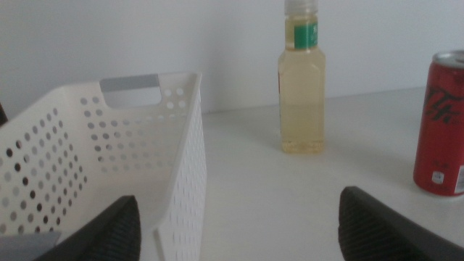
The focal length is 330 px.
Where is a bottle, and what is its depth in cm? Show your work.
Position in the image: (301, 59)
Endpoints: (278, 76), (324, 76)
Size in the image = 324 - 278 = 46 px
Real size ~ 5.6 cm
Distance from the camera = focal length * real size / size in the image = 330 * 5.6 / 46 = 40.2 cm
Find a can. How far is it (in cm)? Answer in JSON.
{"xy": [438, 166], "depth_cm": 33.3}
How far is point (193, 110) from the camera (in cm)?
29.9
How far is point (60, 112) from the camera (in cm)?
39.2
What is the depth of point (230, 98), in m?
0.634
